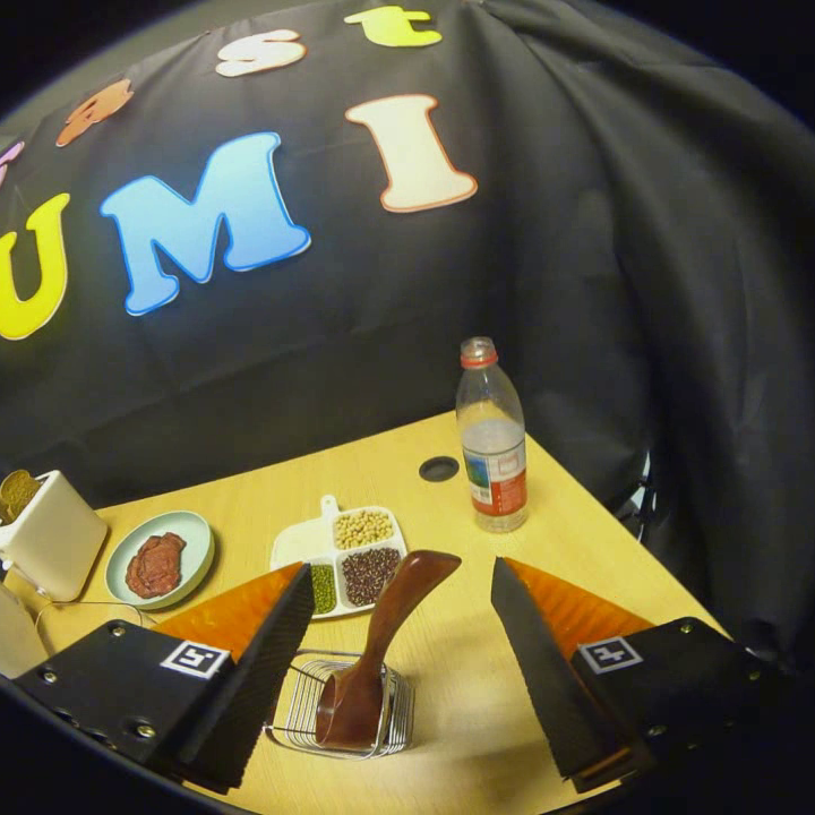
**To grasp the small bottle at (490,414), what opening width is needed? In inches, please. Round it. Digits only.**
2

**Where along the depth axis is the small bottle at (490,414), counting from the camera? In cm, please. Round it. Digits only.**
28

